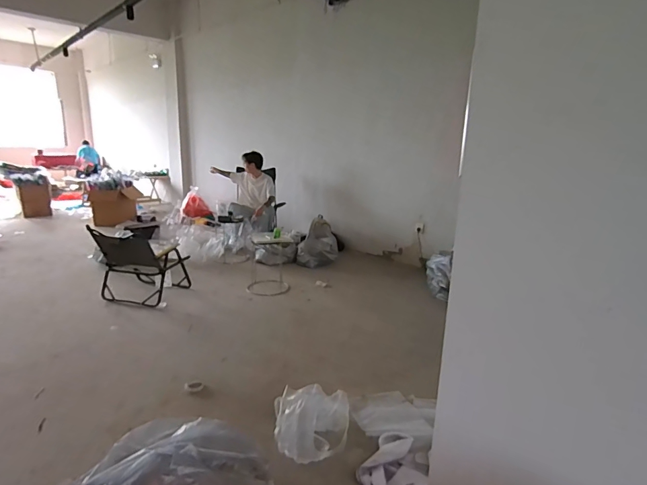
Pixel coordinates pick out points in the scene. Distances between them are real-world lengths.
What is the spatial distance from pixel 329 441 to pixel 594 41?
1.609 metres

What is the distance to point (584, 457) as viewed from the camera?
0.850m

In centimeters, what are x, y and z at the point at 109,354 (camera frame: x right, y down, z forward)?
(-128.5, 67.2, 237.3)

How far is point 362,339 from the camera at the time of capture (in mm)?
2789

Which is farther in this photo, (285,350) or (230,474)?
(285,350)

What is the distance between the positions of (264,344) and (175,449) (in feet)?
4.341

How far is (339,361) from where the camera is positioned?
244.0cm

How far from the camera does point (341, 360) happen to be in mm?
2461

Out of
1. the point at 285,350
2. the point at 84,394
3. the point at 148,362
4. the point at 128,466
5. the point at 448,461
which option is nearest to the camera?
the point at 448,461

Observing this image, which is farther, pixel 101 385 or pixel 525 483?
pixel 101 385

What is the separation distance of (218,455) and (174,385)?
90.2cm

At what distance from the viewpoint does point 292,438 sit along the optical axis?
1.565 meters

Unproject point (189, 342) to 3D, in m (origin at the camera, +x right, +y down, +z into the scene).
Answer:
(-0.857, 0.642, 2.527)

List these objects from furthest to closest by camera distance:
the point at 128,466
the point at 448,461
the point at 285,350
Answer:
the point at 285,350 > the point at 128,466 > the point at 448,461

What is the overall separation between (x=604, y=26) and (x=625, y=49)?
5.2 centimetres

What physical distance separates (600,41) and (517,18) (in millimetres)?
149

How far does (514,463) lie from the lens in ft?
3.159

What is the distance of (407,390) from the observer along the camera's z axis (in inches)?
85.66

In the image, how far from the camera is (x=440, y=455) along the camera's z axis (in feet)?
3.446

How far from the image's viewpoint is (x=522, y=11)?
2.366 ft

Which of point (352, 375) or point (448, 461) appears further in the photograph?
point (352, 375)

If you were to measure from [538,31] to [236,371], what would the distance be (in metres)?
2.069

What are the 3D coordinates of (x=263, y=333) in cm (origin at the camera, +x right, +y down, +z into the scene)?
(-41.0, 62.7, 272.3)
